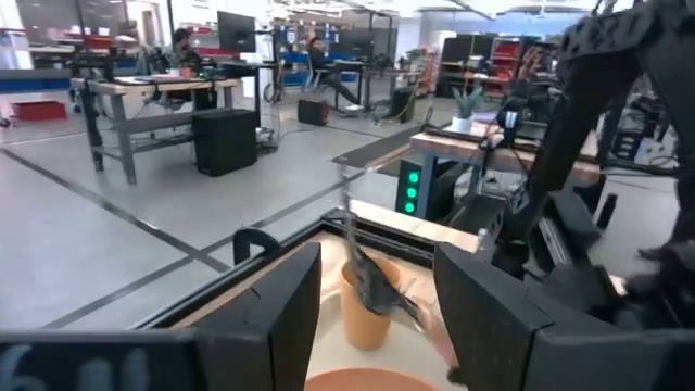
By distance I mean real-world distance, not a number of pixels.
Query: What's the distance between the spot at (560, 338) and the spot at (450, 42)?
Result: Approximately 5.58 meters
Query: What's the distance between the spot at (36, 285) and the spot at (57, 86)?
Result: Approximately 4.13 meters
Query: What's the distance between the spot at (40, 72) and the spot at (187, 85)?
Result: Approximately 2.69 meters
Query: Who's closer to the camera, the spot at (187, 85) or the spot at (560, 338)?
Result: The spot at (560, 338)
Query: What is the depth value of the spot at (570, 43)?
Result: Approximately 0.38 meters
Query: What distance is the spot at (57, 86) from the camera at?
Result: Approximately 4.64 meters
